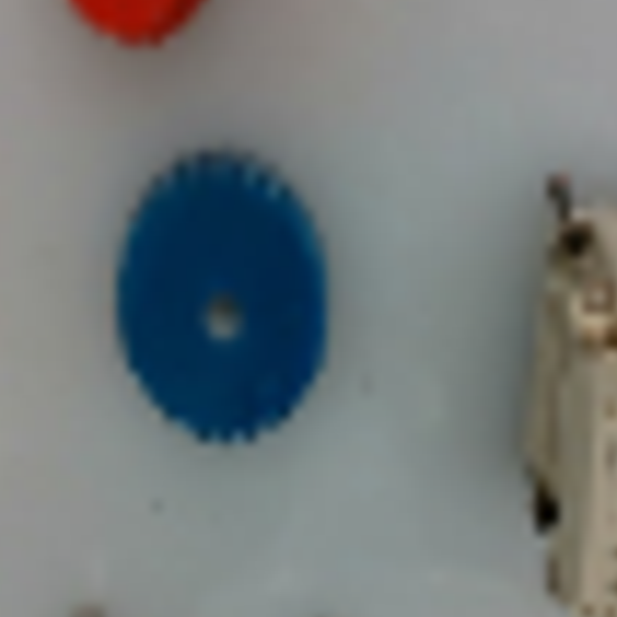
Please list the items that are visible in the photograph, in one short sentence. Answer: A blue gear, part of a red object and part of a beige object with dark details are visible.
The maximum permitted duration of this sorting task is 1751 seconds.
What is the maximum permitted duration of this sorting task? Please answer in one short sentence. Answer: The maximum permitted duration is 1751 seconds.
What's the distance to the surface at (215, 145) from the camera position? Give it in millimeters. Answer: 249
ok so the surface at (285, 250) and the surface at (296, 599), which one is further away from the camera in this shot Answer: surface at (296, 599)
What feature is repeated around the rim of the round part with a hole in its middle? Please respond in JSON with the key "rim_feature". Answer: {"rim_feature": "small teeth"}
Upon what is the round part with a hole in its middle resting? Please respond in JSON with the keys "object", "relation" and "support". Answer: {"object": "blue gear", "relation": "on", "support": "grey surface"}
Give me the depth of the blue gear seen at (215, 296). Give it in millimeters. Answer: 255
